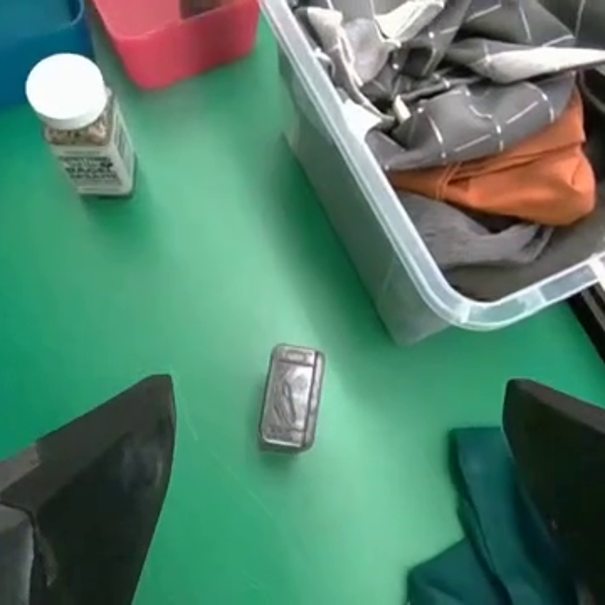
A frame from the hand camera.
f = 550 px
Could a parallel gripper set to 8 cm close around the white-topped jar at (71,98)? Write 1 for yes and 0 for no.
1

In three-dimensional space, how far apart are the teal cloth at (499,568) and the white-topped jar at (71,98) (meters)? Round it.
approx. 0.40 m

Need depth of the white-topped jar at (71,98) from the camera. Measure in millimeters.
approx. 325 mm

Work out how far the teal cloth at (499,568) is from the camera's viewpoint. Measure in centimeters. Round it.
approx. 35 cm

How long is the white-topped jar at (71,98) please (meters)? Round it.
approx. 0.11 m

